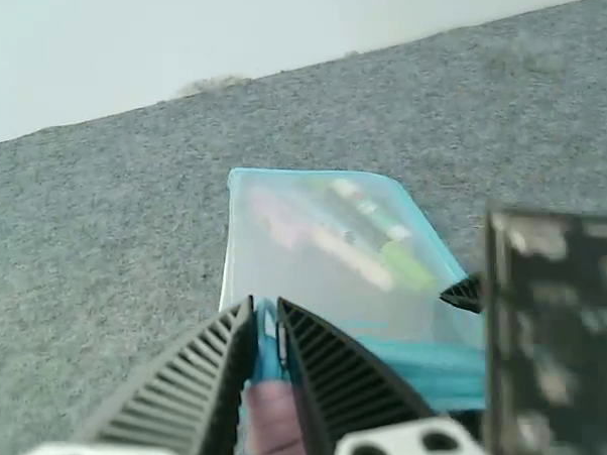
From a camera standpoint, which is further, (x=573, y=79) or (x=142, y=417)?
(x=573, y=79)

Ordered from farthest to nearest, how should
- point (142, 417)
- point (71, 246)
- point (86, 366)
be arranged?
point (71, 246), point (86, 366), point (142, 417)

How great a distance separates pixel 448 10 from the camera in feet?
1.430

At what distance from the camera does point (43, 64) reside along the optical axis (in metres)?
0.374

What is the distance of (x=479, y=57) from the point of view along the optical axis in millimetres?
411

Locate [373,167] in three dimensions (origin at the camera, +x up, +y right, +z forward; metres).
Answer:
(0.044, 0.052, 0.337)

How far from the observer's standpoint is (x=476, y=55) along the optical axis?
1.352 ft

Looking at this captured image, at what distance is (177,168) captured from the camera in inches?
13.94

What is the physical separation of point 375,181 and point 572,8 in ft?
0.993

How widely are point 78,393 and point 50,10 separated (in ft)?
0.938

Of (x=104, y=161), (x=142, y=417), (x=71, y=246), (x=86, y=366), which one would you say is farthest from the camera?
(x=104, y=161)

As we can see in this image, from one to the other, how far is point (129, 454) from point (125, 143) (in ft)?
1.143

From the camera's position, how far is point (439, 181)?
323 millimetres

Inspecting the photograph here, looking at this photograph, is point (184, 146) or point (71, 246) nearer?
point (71, 246)

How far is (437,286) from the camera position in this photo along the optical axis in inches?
10.17

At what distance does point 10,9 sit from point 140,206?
0.180 meters

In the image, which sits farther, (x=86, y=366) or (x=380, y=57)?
(x=380, y=57)

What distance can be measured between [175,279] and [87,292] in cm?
5.6

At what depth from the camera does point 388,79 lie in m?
0.404

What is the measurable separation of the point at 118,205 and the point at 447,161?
0.243 metres

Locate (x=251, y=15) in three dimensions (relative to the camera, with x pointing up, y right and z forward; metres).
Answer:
(0.182, -0.045, 0.396)

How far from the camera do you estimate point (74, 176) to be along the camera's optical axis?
360 millimetres

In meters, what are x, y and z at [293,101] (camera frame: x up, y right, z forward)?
(0.110, -0.008, 0.397)
